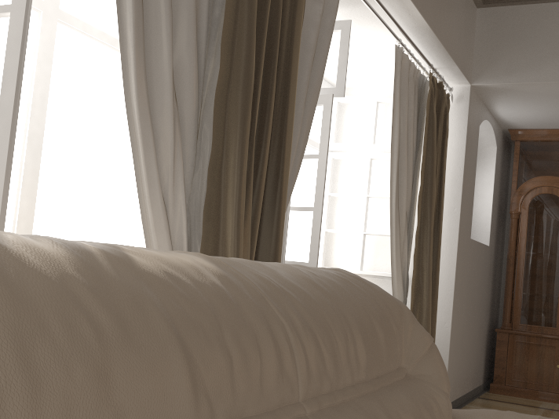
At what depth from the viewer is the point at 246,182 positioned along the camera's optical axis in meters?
2.28

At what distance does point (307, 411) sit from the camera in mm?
1115

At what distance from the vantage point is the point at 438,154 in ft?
15.1

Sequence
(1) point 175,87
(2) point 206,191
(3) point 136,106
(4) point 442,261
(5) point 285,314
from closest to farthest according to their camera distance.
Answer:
1. (5) point 285,314
2. (3) point 136,106
3. (1) point 175,87
4. (2) point 206,191
5. (4) point 442,261

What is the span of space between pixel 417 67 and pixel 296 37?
2.24m

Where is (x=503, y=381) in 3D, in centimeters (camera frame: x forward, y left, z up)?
(587, -191, -147)

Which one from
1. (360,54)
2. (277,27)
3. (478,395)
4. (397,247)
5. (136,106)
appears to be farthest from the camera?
(478,395)

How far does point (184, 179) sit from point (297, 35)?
2.51 ft

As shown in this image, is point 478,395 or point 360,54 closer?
point 360,54

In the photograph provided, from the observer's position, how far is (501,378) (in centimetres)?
588

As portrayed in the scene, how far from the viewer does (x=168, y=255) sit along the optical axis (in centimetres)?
110

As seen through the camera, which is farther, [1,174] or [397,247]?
[397,247]

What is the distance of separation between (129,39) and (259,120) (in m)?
0.68

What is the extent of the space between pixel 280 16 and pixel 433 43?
1.90 meters

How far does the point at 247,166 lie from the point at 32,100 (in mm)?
962

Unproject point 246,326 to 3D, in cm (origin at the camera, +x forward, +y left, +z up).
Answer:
(104, 5, -18)

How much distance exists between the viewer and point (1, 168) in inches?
67.9

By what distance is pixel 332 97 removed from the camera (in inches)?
139

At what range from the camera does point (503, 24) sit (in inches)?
191

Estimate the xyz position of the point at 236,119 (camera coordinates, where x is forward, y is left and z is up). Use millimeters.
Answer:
(2193, 134, 282)

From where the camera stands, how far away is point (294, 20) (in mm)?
2572

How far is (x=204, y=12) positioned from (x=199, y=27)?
0.05 m

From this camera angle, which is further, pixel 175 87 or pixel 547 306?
pixel 547 306
